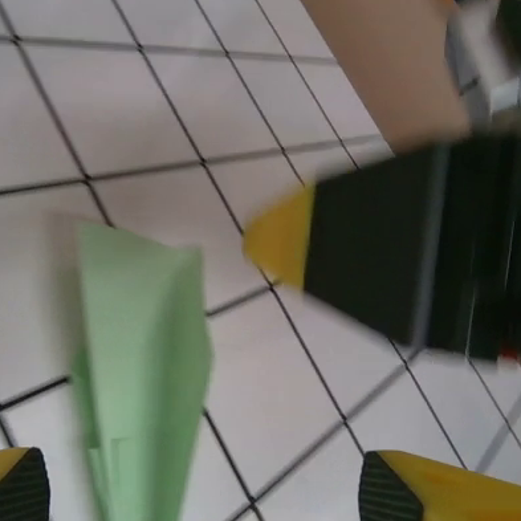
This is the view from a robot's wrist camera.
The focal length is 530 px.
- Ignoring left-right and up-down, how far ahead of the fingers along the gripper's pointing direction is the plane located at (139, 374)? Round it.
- around 6 in
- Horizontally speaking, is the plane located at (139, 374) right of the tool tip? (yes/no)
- no
